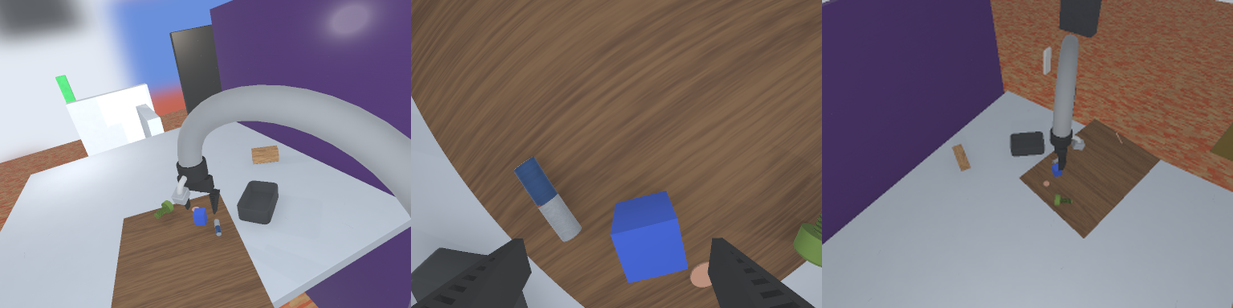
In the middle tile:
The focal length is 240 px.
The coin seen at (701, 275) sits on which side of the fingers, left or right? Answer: right
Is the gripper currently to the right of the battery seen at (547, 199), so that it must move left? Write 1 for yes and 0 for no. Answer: 1
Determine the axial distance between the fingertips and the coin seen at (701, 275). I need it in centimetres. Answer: around 5.3 cm
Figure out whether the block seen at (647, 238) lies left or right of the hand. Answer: right
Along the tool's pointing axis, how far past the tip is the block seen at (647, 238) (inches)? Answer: around 0.6 in
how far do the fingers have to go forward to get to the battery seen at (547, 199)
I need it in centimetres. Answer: around 3.8 cm
